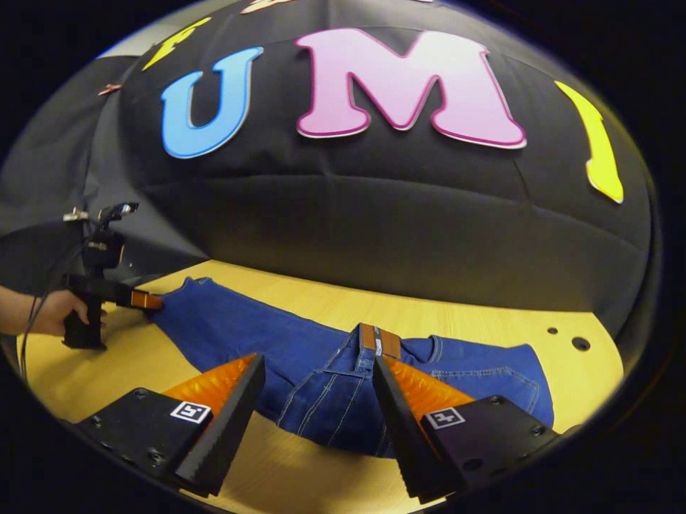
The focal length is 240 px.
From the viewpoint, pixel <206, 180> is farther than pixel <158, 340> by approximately 23.0 centimeters.
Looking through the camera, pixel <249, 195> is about 47.7 centimeters away.
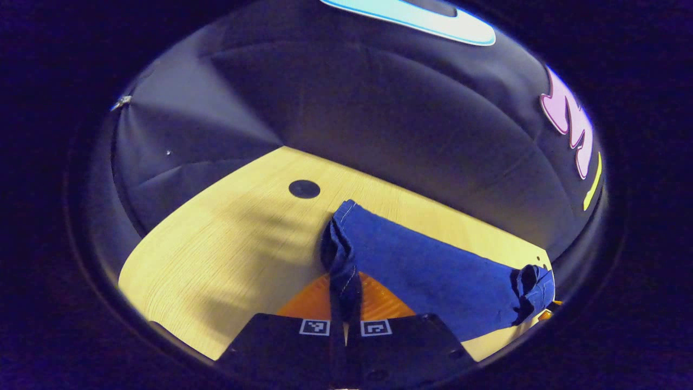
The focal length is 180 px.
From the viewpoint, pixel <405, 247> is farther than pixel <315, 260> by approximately 3.8 centimeters.
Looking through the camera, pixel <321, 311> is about 7.6 centimeters away.
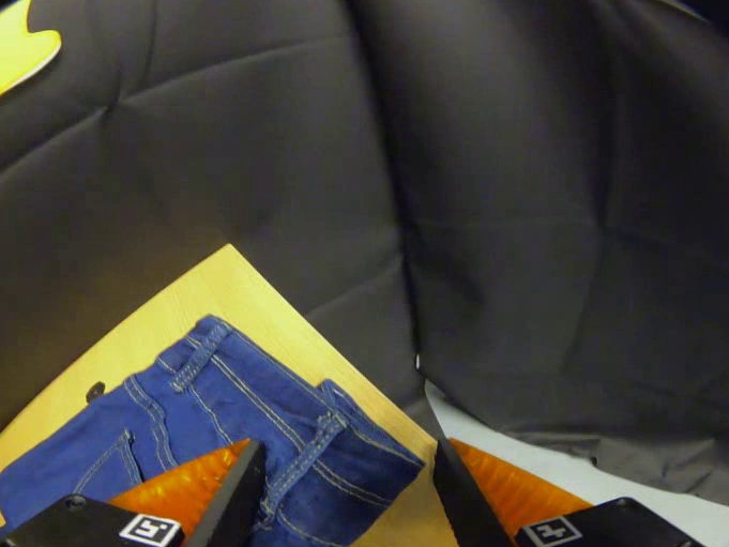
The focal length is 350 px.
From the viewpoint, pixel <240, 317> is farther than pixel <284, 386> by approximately 9.5 centimeters.
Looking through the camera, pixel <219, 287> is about 30.7 centimeters away.
